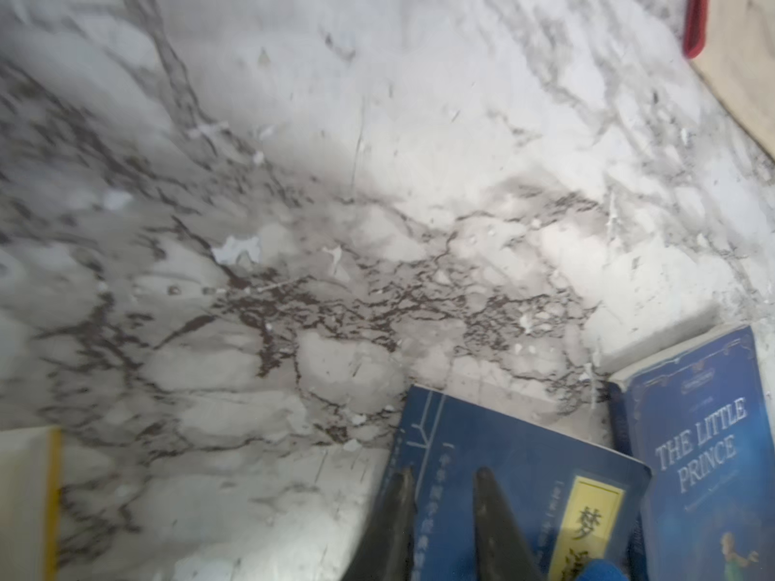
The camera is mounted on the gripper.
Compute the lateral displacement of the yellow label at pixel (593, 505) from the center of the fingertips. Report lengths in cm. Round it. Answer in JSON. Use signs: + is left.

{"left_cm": -7}

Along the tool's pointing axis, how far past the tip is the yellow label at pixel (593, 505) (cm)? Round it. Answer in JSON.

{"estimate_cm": 3}

